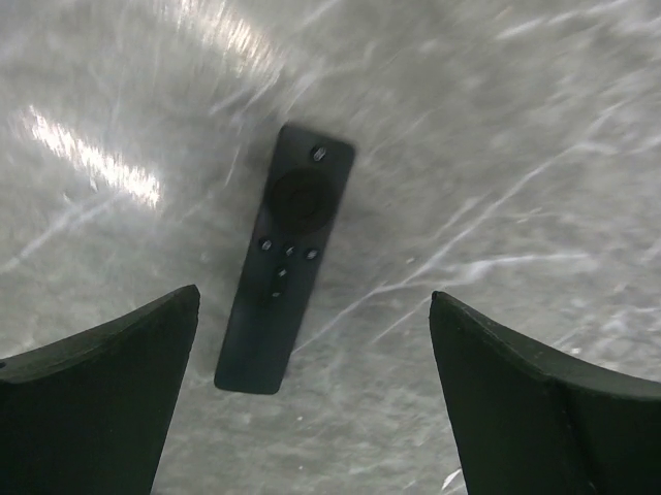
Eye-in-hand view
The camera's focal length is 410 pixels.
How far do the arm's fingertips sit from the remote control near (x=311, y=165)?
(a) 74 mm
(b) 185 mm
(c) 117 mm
a
